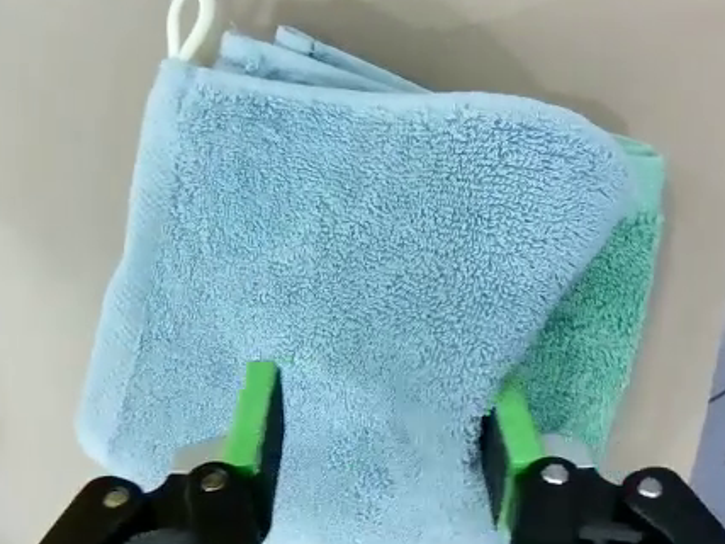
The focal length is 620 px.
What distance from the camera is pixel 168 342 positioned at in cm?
21.5

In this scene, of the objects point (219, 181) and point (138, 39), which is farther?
point (138, 39)

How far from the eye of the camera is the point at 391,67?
0.233m

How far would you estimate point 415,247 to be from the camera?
17.3 cm

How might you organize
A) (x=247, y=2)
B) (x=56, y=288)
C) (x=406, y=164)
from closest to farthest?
(x=406, y=164) → (x=247, y=2) → (x=56, y=288)

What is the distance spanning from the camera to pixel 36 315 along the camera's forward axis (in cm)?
32.9

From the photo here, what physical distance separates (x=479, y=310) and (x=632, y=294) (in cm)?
6.5

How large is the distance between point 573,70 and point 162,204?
0.518 ft

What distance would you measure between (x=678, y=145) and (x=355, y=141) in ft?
0.409

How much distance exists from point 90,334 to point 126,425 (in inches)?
4.62

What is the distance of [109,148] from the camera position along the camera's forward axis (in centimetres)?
28.3

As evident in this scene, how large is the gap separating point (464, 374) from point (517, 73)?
0.387 ft

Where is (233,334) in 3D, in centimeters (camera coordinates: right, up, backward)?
(-4.4, -2.1, -20.8)

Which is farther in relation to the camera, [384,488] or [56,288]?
[56,288]

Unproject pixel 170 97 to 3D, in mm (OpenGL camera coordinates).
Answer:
(-66, 59, -199)

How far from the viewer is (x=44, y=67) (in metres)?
0.285

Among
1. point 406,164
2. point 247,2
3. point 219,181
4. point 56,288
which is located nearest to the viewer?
point 406,164

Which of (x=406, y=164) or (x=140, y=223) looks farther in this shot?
(x=140, y=223)

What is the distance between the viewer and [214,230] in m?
0.203

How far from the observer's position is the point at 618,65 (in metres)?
0.206

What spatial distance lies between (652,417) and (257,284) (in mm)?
170

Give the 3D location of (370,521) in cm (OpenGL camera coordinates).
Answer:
(0.3, -7.8, -18.4)

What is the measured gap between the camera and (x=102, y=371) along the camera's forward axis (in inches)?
8.65
